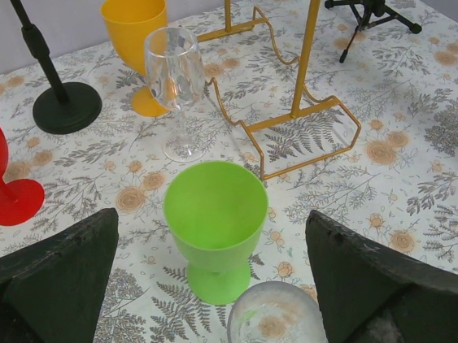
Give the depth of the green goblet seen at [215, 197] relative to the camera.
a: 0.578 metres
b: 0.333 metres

b

